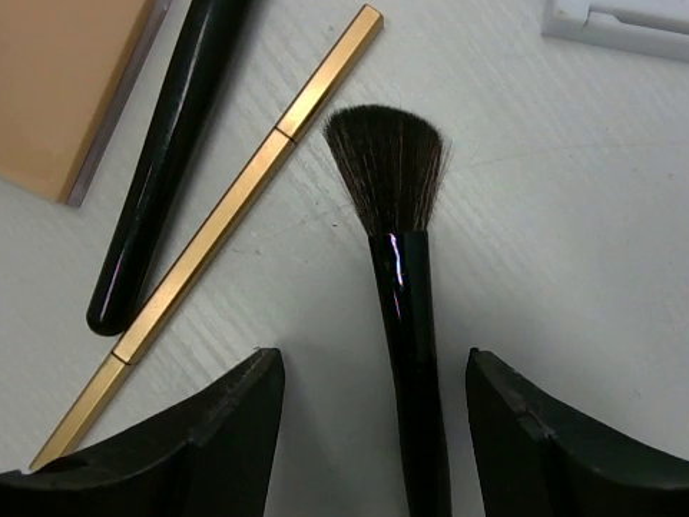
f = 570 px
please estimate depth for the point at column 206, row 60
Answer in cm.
14.4 cm
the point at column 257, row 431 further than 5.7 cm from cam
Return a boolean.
true
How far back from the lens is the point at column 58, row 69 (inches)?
5.8 in
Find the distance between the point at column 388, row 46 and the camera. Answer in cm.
15.1 cm
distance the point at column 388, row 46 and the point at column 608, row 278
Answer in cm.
8.4 cm
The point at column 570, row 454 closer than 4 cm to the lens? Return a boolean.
false
